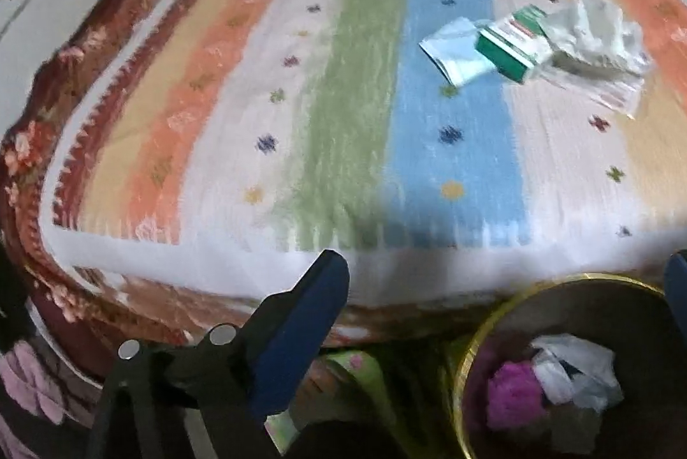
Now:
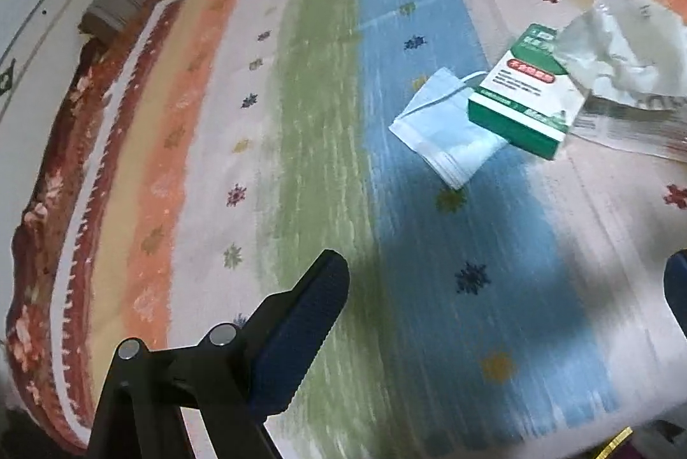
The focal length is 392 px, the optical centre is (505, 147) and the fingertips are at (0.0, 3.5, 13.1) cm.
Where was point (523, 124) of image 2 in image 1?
[509, 53]
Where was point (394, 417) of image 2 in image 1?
[369, 207]
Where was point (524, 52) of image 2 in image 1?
[521, 18]
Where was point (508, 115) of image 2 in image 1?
[501, 46]
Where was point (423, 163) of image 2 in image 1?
[437, 67]
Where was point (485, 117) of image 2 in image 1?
[486, 47]
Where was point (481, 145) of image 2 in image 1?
[478, 64]
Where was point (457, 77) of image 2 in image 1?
[473, 23]
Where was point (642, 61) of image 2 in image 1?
[594, 35]
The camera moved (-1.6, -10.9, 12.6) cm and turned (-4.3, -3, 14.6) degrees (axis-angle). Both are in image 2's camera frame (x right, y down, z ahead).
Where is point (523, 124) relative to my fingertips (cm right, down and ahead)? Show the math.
Same point in image 1: (509, 53)
Lens distortion: small
Without the rotation = (509, 53) rotated by (4.3, 3, -14.6) degrees = (501, 21)
Parallax in y = 21 - 124 = -103 px
Pixels from centre = 21 - 147 = -126 px
Depth = (focal length * move down - pixels from centre * move ahead) / parallax = (392 * (-10.9) - (-126) * 12.6) / (-103) = (-4272.8 - (-1587.6)) / (-103) = -2685.2 / (-103) = 26.1 cm
Right of the camera = (x - centre x) * depth / focal length = (523 - 505) * 26.1 / 392 = 1.2 cm
Down from the camera = (y - centre y) * depth / focal length = (124 - 147) * 26.1 / 392 = -1.5 cm
From the fingertips = (right, down, depth) - fingertips = (1.2, -1.5, 26.1) - (0.0, 3.5, 13.1) = (1.2, -5.0, 13.0) cm
Between the fingers? no
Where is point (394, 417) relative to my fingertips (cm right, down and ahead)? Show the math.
Same point in image 1: (369, 207)
Lens distortion: too large to triangulate
Depth: about 19.1 cm
Right of the camera: about -6.8 cm
Down from the camera: about 16.4 cm
From the fingertips = (right, down, depth) - fingertips = (-6.8, 16.4, 19.1) - (0.0, 3.5, 13.1) = (-6.8, 12.9, 6.0) cm
Between the fingers? no
